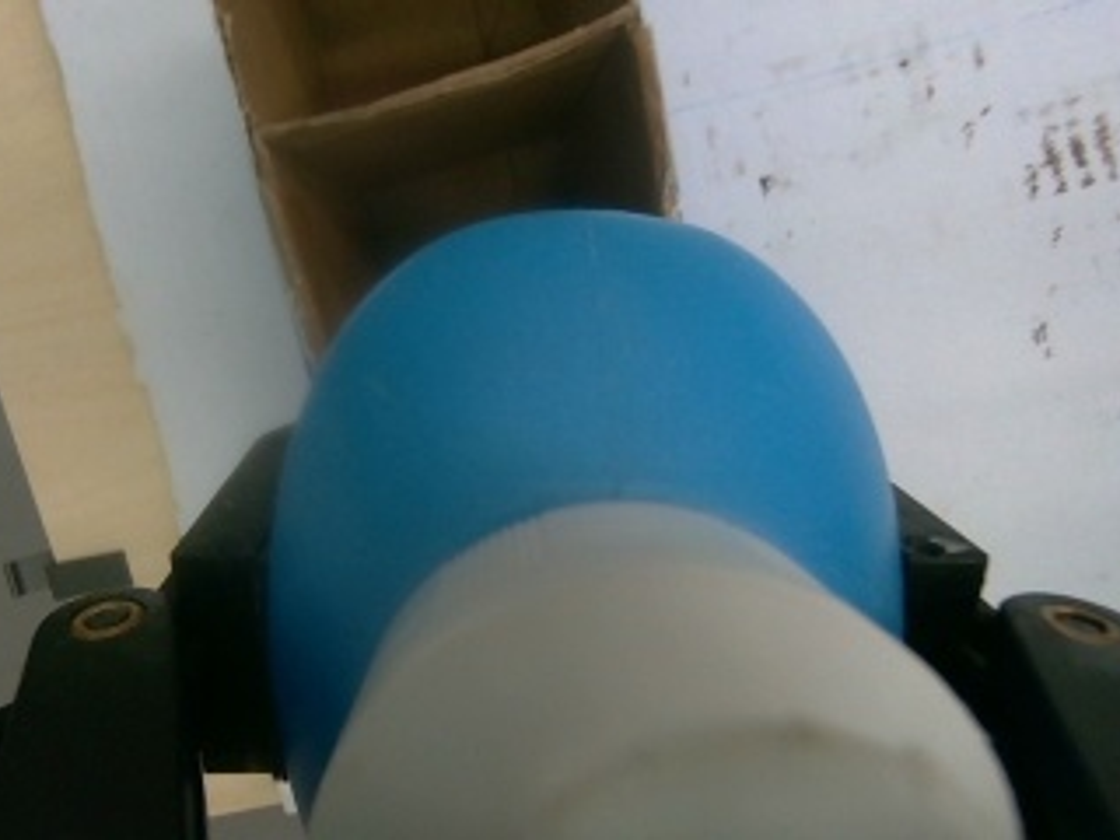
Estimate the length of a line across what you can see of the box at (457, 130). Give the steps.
Actual size: about 9.8 cm
Edges: (262, 178), (657, 83)
Apparent size = sqrt((657 - 262)^2 + (178 - 83)^2) = 406 px
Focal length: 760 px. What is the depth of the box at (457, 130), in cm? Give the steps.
Distance = focal length * actual size / apparent size = 760 * 9.8 / 406 = 18.3 cm
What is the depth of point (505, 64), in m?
0.182
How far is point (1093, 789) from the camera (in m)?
0.061
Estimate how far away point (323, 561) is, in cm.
8.4
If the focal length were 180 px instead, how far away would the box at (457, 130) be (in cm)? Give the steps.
Distance = focal length * actual size / apparent size = 180 * 9.8 / 406 = 4.3 cm
